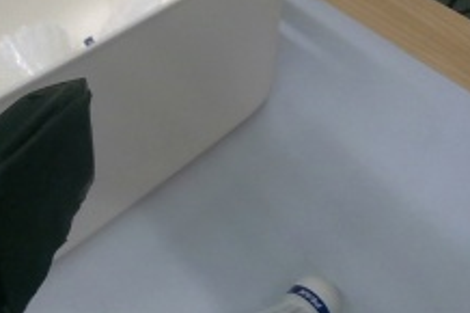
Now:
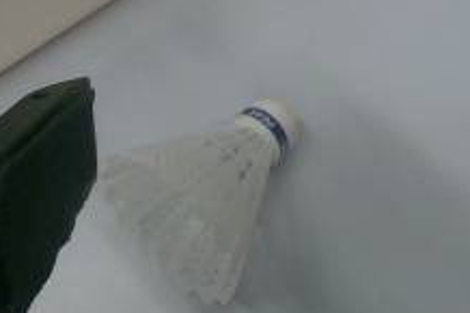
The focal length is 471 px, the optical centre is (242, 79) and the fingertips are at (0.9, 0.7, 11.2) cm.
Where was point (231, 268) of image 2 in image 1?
out of view
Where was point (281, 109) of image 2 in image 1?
[324, 285]
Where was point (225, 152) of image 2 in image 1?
out of view
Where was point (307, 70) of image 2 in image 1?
[344, 241]
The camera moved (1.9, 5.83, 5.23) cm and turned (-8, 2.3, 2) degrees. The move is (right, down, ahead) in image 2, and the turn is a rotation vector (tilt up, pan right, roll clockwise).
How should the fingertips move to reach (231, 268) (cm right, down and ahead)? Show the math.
Match in image 1: out of view, so can't triangulate
Depth ≈ 18.0 cm
Right of the camera = (x − centre x) × depth / focal length = (231 − 242) × 18.0 / 471 = -0.4 cm
Down from the camera = (y − centre y) × depth / focal length = (268 − 79) × 18.0 / 471 = 7.2 cm
From the fingertips = (right, down, depth) − fingertips = (-0.4, 7.2, 18.0) − (0.9, 0.7, 11.2) = (-1.3, 6.5, 6.8) cm
Between the fingers? no
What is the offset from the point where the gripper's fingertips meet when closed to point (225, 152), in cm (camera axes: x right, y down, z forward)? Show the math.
Match in image 1: out of view, so can't triangulate
Depth ≈ 18.1 cm
Right of the camera = (x − centre x) × depth / focal length = (225 − 242) × 18.1 / 471 = -0.7 cm
Down from the camera = (y − centre y) × depth / focal length = (152 − 79) × 18.1 / 471 = 2.8 cm
From the fingertips = (right, down, depth) − fingertips = (-0.7, 2.8, 18.1) − (0.9, 0.7, 11.2) = (-1.6, 2.1, 6.9) cm
Between the fingers? no
